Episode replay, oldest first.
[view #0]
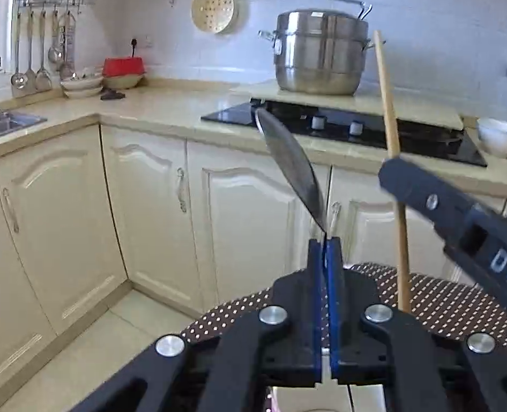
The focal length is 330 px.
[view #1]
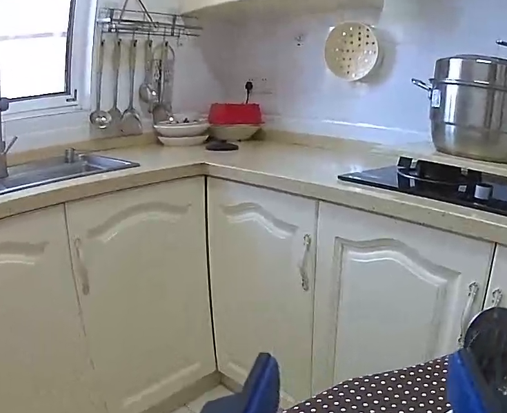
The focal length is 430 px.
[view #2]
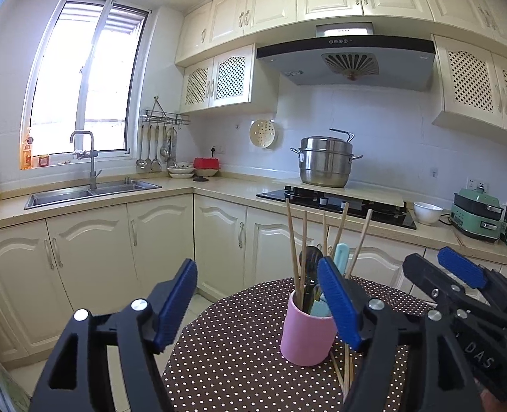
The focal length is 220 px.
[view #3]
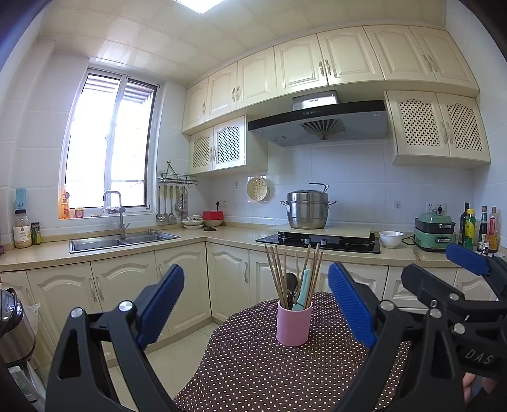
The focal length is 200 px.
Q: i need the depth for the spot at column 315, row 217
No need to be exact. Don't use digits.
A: one hundred eleven centimetres
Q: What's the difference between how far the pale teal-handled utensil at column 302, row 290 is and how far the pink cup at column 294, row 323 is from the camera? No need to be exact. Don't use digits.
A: six centimetres
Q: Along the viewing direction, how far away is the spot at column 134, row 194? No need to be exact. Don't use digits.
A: one hundred forty-four centimetres
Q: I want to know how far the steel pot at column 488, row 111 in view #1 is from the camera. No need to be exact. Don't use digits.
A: eighty-two centimetres
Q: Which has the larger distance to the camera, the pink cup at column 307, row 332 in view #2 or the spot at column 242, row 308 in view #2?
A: the spot at column 242, row 308 in view #2
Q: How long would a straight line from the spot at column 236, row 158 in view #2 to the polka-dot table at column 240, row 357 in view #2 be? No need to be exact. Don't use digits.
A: one hundred fifty-seven centimetres
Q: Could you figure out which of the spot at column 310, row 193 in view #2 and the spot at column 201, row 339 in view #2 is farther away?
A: the spot at column 310, row 193 in view #2
